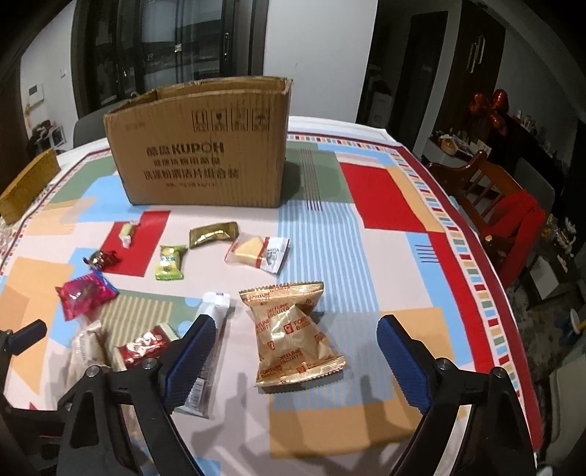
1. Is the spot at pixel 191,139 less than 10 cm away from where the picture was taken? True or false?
False.
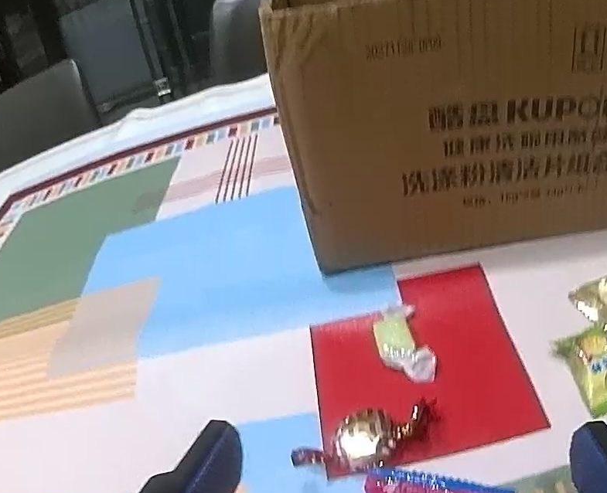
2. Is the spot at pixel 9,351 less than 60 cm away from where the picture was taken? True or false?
True.
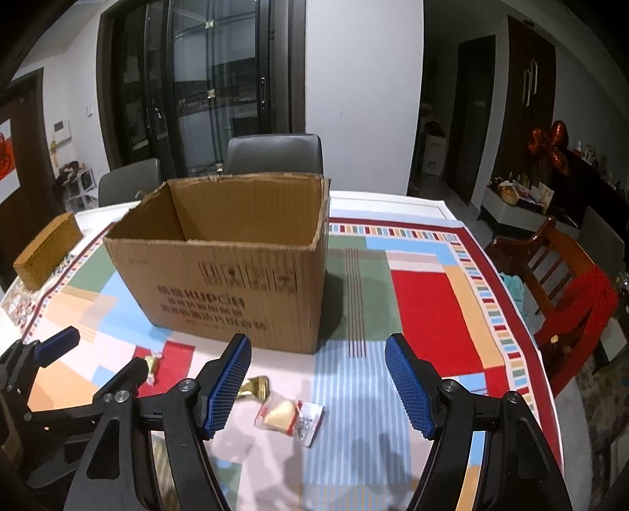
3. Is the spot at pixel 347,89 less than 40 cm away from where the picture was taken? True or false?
False.
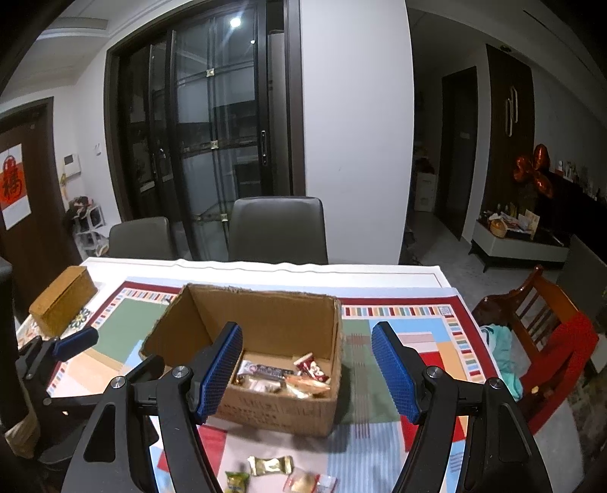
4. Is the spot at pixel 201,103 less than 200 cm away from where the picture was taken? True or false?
True.
